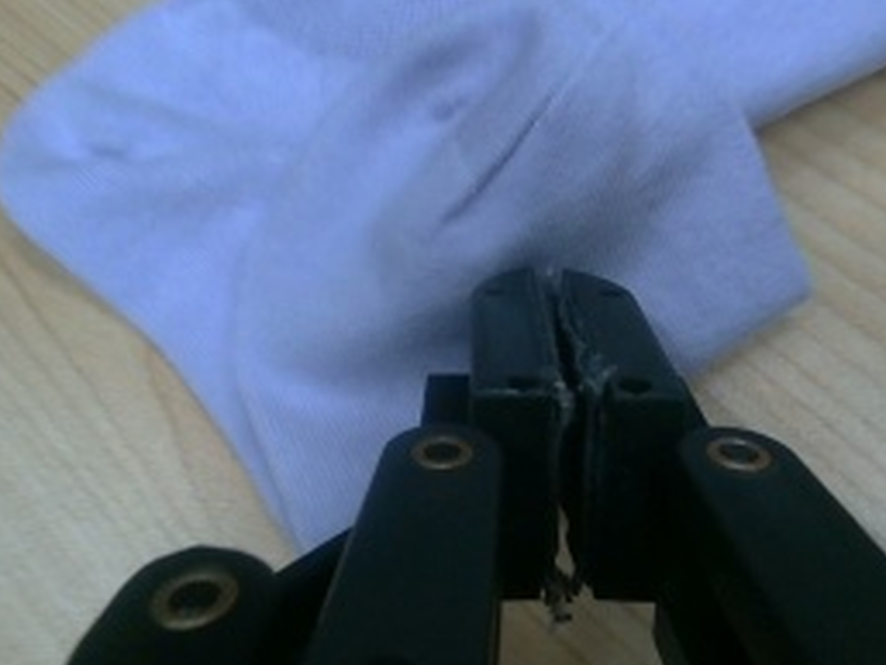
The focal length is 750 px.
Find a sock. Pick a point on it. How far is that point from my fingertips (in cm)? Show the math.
Where the fingertips would meet: pixel (530, 346), depth ≈ 11.2 cm
Sock: pixel (329, 142), depth ≈ 10.4 cm
Ahead = object depth - fingertip depth = 10.4 - 11.2 = -0.8 cm
Right of the fingertips ≈ -2.8 cm
Down from the fingertips ≈ -2.9 cm
Total distance = √(ahead² + right² + down²) = √((-0.8)² + (-2.8)² + (-2.9)²) = 4.1 cm
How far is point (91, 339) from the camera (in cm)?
12.1
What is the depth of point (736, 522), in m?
0.06
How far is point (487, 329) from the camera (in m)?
0.09
